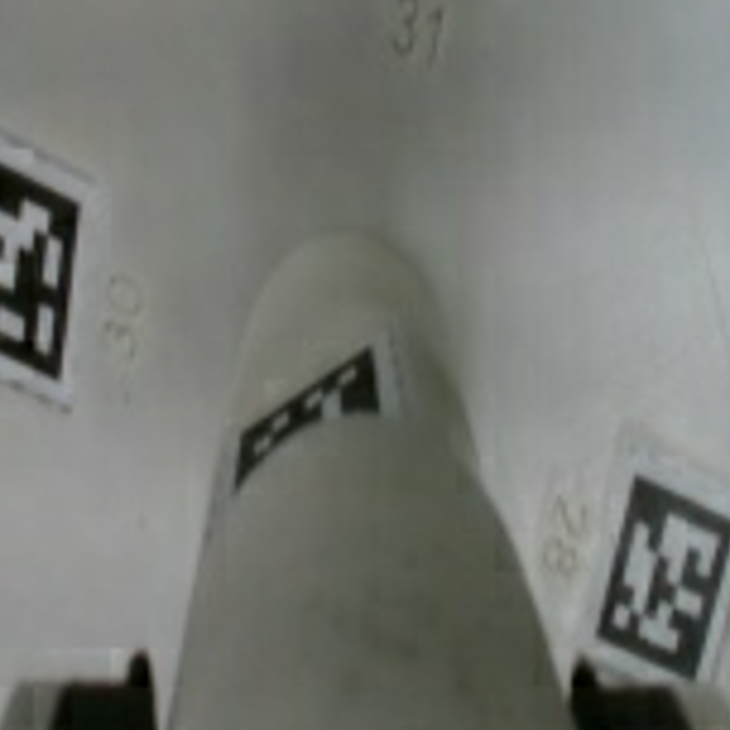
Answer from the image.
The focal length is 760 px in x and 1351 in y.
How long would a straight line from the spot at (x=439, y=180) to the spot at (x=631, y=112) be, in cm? 3.3
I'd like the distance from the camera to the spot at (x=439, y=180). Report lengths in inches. 5.3
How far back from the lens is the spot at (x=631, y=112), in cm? 13.4
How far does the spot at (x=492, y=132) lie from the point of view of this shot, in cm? 13.4
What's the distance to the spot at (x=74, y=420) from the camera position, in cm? 14.3
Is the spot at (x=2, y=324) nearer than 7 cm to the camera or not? no
